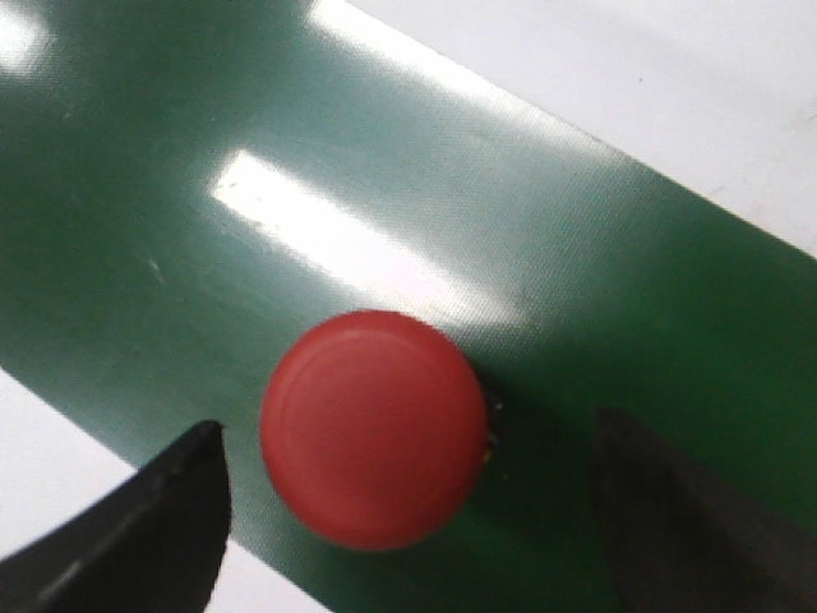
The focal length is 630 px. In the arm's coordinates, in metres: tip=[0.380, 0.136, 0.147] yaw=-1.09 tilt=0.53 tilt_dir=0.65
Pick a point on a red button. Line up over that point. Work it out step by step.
Red button: pixel (375, 422)
Where the gripper would land: (420, 464)
Gap right in the picture ≈ -0.006 m
Gap up in the picture ≈ 0.009 m
Picture right, in the arm's axes = (cos(yaw), sin(yaw)) = (cos(-1.09), sin(-1.09)) = (0.462, -0.887)
Picture up, in the arm's axes = (-sin(yaw), cos(yaw)) = (0.887, 0.462)
Move = gap right × picture right + gap up × picture up = -0.006 × (0.462, -0.887) + 0.009 × (0.887, 0.462) = (0.005, 0.009) m
Target = tip + move = (0.380, 0.136) + (0.005, 0.009) = (0.385, 0.145) m
Length of the move = √(0.005² + 0.009²) = 0.010 m
Lined up to begin with (within 0.02 m)? 0.010 < 0.02, so yes
